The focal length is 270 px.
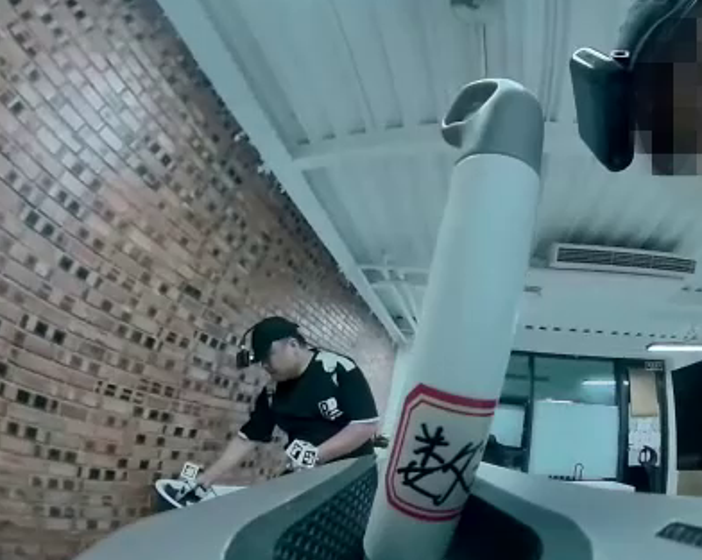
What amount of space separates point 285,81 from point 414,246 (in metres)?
1.86

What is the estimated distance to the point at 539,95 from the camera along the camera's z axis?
4.006ft

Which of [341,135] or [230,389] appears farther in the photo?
[341,135]

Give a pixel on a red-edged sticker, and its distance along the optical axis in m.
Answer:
(436,458), 0.060 m

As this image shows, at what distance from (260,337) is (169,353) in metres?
0.53

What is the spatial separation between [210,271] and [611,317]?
4.72 meters

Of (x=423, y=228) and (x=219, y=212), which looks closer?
(x=219, y=212)

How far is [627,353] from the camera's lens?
122.09 inches

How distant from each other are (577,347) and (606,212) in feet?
10.22

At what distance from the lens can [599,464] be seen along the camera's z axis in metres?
2.55

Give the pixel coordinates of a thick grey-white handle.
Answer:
(453, 369)

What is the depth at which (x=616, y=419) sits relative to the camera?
277.9cm

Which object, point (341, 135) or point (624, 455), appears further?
point (624, 455)

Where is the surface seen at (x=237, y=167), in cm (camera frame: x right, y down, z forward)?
(-65.9, -65.1, 150.7)

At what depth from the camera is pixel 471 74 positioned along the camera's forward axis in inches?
50.35

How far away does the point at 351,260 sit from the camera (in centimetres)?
283.8

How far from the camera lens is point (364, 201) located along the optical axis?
7.944ft

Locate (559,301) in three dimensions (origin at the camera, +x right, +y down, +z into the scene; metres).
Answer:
(2.761, 0.224, 2.954)

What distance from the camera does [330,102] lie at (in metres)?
1.70
